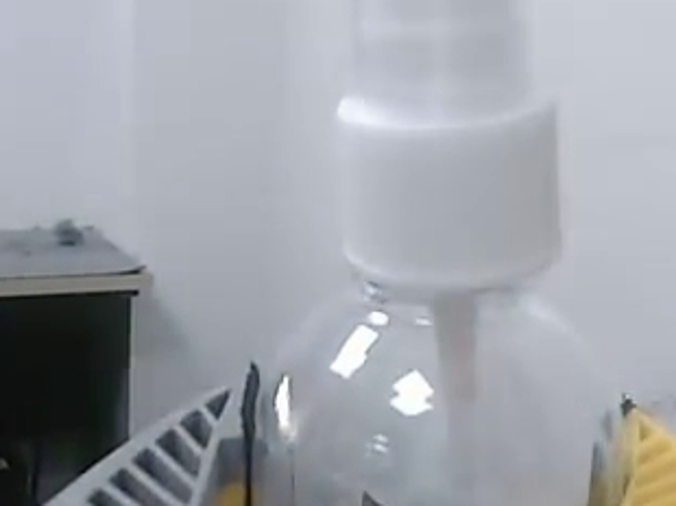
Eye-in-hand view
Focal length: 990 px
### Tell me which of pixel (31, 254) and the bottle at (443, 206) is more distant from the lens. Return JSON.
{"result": "pixel (31, 254)"}

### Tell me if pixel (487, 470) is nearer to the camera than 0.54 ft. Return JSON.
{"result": true}

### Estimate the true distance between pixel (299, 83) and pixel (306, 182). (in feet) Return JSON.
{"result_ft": 0.6}

